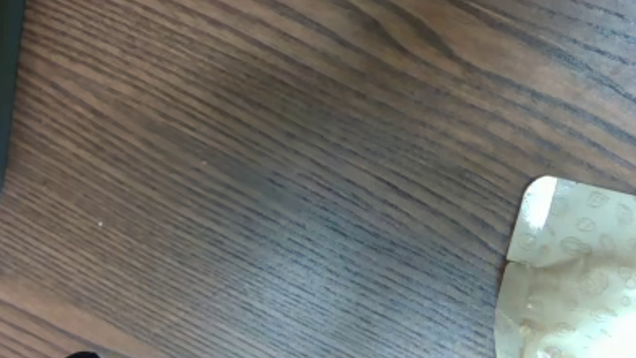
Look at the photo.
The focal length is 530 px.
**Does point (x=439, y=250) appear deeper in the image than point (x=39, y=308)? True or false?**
false

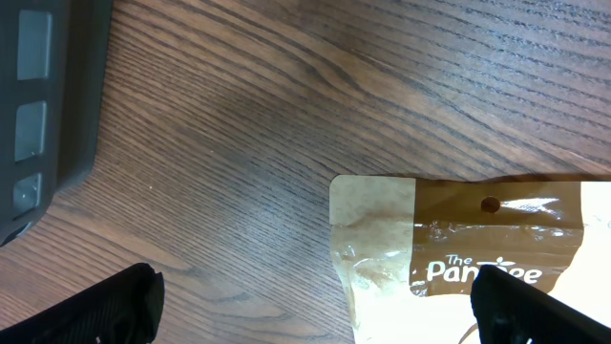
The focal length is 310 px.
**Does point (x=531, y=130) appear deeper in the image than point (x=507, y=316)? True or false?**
true

